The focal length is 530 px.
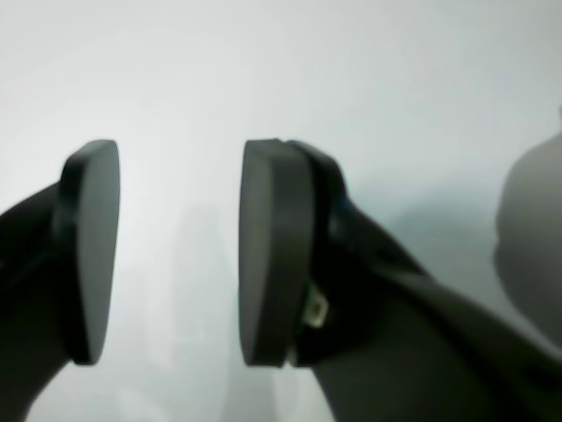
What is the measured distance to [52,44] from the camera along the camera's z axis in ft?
0.604

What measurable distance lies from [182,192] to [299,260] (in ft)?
0.321

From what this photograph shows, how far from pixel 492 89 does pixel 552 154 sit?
0.025 meters

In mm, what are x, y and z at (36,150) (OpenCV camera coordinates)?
(-91, -22, 183)

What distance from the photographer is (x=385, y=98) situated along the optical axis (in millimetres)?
169

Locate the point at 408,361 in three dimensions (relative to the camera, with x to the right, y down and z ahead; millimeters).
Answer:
(17, 20, 75)

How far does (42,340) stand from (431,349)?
0.192ft

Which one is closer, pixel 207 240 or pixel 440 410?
pixel 440 410

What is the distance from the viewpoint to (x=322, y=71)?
0.565 feet

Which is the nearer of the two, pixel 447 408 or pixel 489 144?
pixel 447 408

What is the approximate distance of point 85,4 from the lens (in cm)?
18.3

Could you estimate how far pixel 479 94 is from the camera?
16.7cm

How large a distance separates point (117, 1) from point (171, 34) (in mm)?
25

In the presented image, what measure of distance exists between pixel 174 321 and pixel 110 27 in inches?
4.22

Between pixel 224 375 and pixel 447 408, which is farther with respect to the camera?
pixel 224 375

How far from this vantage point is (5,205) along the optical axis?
183mm

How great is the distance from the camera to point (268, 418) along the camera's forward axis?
169 mm

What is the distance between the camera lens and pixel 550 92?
0.164 meters

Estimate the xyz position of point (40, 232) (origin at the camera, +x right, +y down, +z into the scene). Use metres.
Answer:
(-0.040, 0.004, 0.083)

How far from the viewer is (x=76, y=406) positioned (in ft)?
0.577

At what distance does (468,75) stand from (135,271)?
0.123 meters
